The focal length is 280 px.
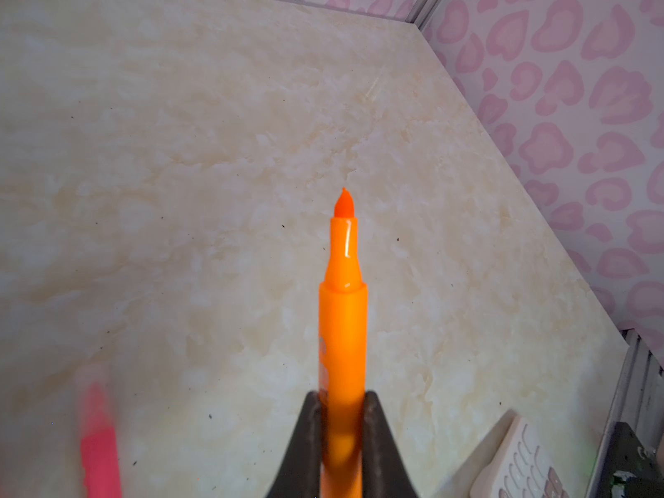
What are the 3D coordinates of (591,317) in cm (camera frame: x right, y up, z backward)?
(42.9, -10.6, -44.9)

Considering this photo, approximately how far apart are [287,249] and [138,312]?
12.0cm

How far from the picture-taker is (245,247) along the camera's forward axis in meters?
0.246

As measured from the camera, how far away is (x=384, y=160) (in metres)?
0.372

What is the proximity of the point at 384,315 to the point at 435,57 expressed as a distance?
54.1 cm

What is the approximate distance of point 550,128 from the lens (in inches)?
20.15

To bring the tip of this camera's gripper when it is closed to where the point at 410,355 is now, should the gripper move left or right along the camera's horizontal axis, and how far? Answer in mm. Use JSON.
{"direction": "right", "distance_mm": 76}

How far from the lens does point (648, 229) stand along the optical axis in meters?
0.453

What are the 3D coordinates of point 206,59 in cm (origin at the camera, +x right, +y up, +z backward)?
(-13.6, 19.2, -30.7)

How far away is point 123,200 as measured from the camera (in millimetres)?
219

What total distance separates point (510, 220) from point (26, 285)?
0.564m

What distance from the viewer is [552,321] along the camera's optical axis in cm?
39.9

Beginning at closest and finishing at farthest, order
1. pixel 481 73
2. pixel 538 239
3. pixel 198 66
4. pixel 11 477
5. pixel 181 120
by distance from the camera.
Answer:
pixel 11 477 → pixel 181 120 → pixel 198 66 → pixel 538 239 → pixel 481 73

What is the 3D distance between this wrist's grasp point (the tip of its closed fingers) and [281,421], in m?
0.138

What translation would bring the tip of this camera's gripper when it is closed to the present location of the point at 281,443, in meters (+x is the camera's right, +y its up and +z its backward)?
(-0.038, -0.080, -0.108)

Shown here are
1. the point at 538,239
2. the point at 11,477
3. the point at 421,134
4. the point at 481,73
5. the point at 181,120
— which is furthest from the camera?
the point at 481,73

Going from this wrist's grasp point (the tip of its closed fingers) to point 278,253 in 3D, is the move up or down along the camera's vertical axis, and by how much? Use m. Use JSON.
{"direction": "up", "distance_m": 0.047}

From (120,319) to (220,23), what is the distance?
331 millimetres

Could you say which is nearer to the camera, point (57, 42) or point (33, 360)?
point (33, 360)

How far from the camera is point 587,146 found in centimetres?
47.9

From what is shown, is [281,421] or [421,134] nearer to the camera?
[281,421]

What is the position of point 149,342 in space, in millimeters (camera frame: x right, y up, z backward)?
(-124, -59, -193)

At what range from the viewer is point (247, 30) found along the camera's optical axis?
35.3 cm

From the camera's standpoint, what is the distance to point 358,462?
65 millimetres

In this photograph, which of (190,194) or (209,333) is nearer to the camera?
(209,333)

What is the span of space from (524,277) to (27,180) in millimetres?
548

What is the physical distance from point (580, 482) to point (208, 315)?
436mm
